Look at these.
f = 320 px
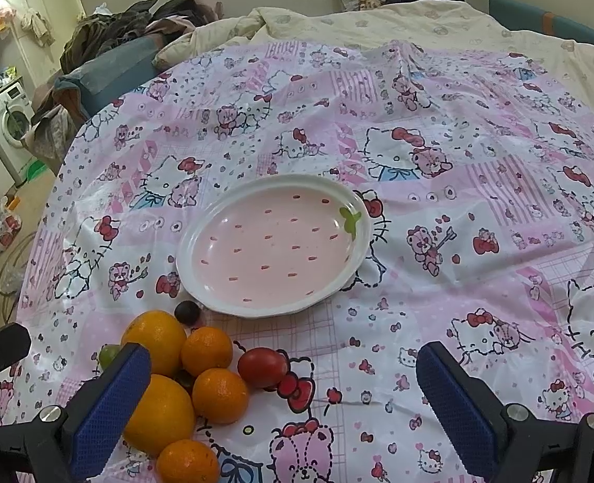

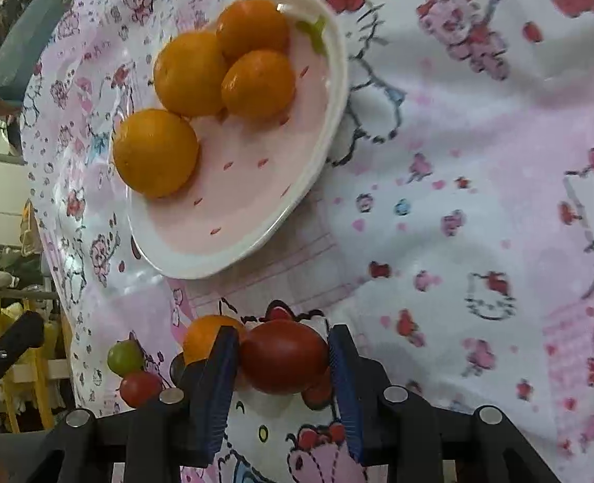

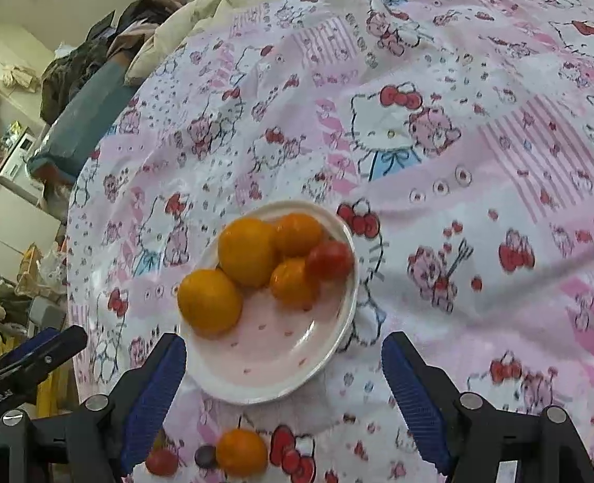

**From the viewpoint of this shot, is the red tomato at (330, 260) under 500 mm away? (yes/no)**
Yes

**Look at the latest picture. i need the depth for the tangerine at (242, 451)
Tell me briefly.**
210 mm or so.

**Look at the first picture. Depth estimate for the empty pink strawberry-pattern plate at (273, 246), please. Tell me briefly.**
It's 345 mm away.

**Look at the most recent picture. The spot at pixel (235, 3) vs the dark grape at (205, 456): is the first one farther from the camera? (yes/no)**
Yes

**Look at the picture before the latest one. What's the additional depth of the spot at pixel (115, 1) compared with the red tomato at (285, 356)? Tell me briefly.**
186 mm more distance.

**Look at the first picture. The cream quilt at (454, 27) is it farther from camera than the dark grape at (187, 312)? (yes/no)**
Yes

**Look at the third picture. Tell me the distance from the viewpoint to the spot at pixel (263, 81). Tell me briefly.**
458 mm or so.

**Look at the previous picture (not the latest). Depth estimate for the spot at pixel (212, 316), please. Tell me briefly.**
I'd estimate 162 mm.

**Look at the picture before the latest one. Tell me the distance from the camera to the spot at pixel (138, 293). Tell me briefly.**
About 235 mm from the camera.

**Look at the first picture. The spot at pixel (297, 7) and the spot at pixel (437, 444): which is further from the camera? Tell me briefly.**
Looks like the spot at pixel (297, 7).

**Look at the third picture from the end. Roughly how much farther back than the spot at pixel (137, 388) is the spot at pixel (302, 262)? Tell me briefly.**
Roughly 228 mm farther from the camera.

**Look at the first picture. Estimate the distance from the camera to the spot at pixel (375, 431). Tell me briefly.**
Close to 182 mm.

